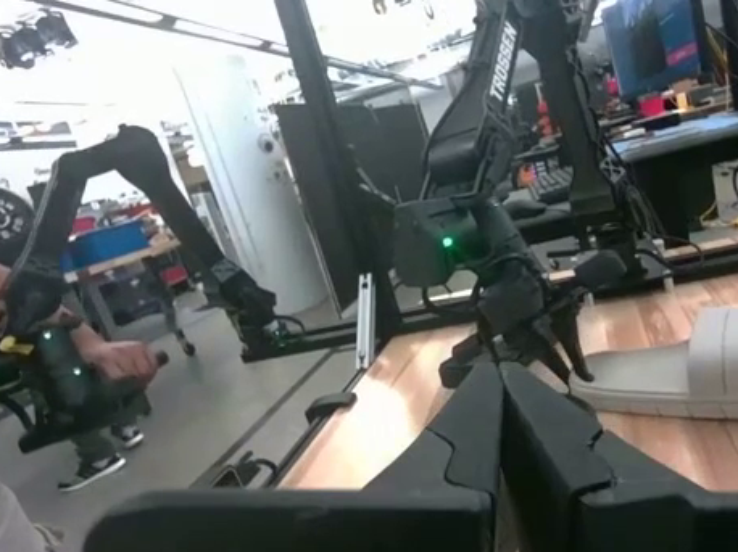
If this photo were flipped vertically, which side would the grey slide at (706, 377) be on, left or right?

right

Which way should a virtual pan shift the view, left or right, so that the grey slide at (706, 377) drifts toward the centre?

right

